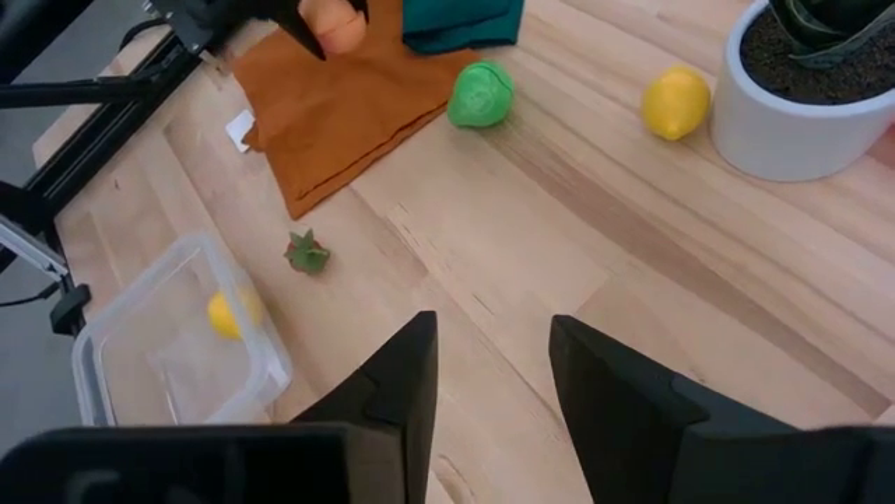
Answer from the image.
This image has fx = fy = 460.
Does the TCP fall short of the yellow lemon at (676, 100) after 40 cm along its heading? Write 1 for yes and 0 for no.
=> 0
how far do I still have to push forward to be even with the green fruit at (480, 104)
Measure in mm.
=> 289 mm.
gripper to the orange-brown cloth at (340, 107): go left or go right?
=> Left.
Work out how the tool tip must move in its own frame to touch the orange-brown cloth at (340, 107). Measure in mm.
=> Left: 117 mm / up: 36 mm / forward: 393 mm.
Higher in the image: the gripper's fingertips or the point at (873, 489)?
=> The gripper's fingertips.
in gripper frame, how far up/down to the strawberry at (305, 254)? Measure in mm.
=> Down: 80 mm.
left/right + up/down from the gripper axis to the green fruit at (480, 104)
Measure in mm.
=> Right: 18 mm / up: 42 mm.
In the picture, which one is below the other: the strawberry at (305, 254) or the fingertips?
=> The fingertips.
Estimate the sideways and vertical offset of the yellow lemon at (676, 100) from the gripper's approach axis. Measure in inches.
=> Right: 5.7 in / up: 1.9 in.
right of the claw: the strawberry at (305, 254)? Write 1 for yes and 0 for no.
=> 0
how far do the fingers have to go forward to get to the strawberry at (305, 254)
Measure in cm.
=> 27.4 cm.
